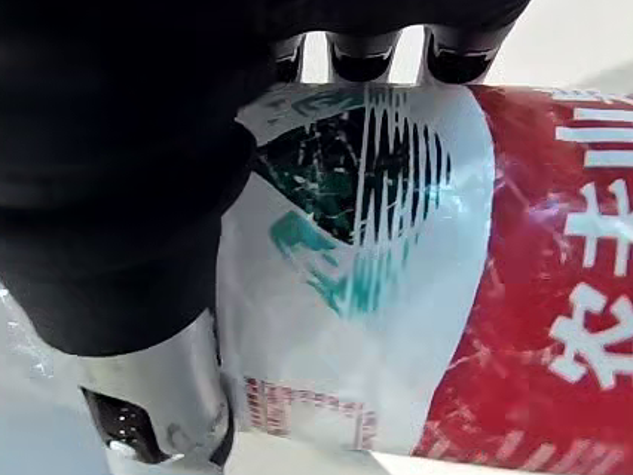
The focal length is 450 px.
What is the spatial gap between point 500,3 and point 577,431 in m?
0.079

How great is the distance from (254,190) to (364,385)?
4.3 cm

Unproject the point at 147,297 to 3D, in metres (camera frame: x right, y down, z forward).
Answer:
(-0.024, 0.009, 0.063)

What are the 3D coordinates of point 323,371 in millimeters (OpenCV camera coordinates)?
(1, 26, 86)

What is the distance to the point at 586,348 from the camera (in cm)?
8.2

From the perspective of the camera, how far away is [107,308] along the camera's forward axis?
62 millimetres

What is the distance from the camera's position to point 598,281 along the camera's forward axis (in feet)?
0.261

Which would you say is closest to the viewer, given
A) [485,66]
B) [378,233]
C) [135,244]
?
[135,244]

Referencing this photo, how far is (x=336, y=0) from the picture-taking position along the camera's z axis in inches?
2.81

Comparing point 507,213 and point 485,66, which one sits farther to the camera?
point 485,66

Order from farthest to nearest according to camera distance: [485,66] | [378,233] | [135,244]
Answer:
[485,66], [378,233], [135,244]

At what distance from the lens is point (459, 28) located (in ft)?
0.300

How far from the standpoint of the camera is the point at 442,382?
0.087m

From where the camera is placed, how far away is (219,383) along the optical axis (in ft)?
0.279

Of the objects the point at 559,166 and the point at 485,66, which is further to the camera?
the point at 485,66

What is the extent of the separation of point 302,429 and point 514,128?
0.074 meters

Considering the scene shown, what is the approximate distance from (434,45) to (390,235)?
6.1 centimetres

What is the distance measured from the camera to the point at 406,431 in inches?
3.66

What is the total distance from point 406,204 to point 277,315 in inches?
1.22

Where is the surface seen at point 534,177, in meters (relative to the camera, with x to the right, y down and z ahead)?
(0.038, -0.010, 0.083)

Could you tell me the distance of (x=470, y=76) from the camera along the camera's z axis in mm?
123

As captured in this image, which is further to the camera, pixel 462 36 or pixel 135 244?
pixel 462 36
